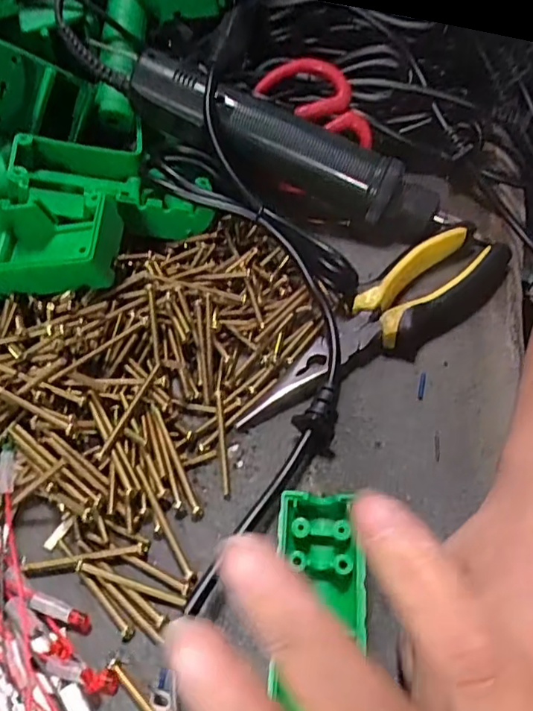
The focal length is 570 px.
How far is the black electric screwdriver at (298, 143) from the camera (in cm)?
37.2
